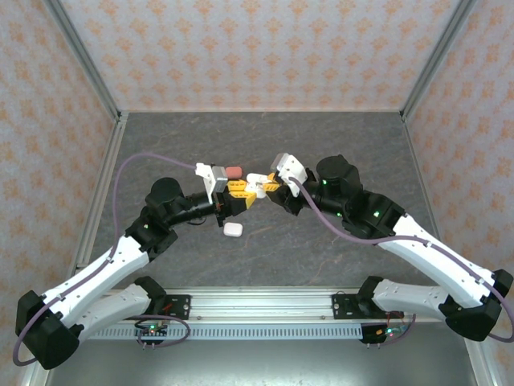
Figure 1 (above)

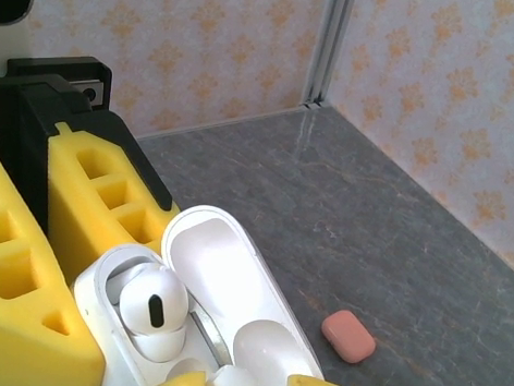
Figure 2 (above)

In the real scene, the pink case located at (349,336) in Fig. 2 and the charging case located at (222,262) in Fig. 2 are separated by 16 inches, point to point.
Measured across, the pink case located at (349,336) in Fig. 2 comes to 2 inches.
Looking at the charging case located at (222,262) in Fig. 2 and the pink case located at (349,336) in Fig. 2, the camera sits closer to the charging case.
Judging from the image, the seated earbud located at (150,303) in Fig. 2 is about 1 inch long.
